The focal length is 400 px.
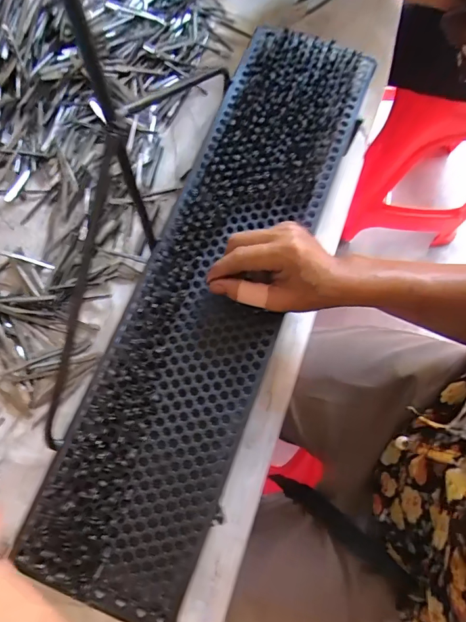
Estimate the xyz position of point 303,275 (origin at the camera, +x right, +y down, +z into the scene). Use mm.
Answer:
(56, -29, 334)

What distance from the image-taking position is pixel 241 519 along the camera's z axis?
0.375m

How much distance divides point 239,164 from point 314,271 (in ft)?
0.479

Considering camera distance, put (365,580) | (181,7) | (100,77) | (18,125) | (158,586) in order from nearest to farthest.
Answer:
1. (100,77)
2. (158,586)
3. (365,580)
4. (18,125)
5. (181,7)

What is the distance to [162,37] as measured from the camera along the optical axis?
54.2 centimetres

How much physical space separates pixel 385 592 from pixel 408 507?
0.087 m

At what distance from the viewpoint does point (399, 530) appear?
1.313ft

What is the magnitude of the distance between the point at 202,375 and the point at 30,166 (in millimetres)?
341

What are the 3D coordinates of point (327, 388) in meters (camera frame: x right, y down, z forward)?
(0.107, 0.091, 0.468)

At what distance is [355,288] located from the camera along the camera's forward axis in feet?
1.189

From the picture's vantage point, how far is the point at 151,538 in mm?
313

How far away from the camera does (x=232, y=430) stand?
13.45 inches

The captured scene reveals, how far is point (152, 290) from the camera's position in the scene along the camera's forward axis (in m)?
0.364

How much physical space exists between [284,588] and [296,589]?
0.041 ft

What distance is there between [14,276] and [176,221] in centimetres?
20.2

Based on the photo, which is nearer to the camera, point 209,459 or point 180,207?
point 209,459

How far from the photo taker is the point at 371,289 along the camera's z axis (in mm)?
366

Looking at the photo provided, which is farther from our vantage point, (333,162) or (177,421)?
(333,162)

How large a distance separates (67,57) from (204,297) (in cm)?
36.5

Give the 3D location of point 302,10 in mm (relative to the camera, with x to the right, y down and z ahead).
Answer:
(101, -450, 615)

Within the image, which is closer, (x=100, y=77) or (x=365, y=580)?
(x=100, y=77)

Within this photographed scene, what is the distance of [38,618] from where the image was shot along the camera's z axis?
203 millimetres

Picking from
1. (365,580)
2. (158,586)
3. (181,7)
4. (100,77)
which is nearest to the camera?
(100,77)
